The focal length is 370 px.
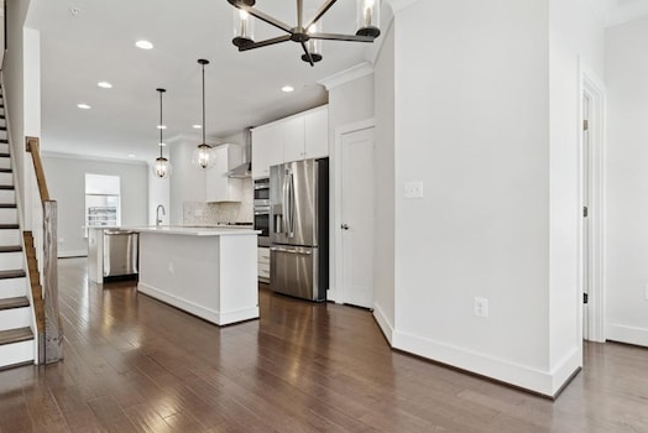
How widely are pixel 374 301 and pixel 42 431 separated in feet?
9.80

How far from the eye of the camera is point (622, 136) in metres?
3.22

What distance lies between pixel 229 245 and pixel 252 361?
1231 mm

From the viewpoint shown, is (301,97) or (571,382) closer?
(571,382)

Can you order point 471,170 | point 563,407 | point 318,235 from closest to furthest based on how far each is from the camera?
1. point 563,407
2. point 471,170
3. point 318,235

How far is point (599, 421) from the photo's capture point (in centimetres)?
205

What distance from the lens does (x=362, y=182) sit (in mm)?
4243

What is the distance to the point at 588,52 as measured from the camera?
2885mm

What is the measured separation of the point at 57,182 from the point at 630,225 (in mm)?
11145

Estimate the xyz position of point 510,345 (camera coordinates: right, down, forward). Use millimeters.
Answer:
(1157, 805, 2426)

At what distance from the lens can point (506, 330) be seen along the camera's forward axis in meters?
2.44

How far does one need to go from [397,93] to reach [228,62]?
2.08 meters

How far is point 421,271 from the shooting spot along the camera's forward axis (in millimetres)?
2842

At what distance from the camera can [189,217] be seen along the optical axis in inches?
303

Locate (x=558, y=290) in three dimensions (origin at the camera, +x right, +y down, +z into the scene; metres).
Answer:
(1.43, 0.45, 2.39)

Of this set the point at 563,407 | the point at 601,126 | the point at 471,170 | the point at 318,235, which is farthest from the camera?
the point at 318,235

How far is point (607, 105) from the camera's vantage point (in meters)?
3.27

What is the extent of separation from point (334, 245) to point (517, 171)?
2.57 meters

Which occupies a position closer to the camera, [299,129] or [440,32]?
[440,32]

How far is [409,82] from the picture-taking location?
2899mm

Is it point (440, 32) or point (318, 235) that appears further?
point (318, 235)

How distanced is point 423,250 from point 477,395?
98 centimetres

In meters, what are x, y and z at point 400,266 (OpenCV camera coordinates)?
(0.59, 0.39, 2.98)
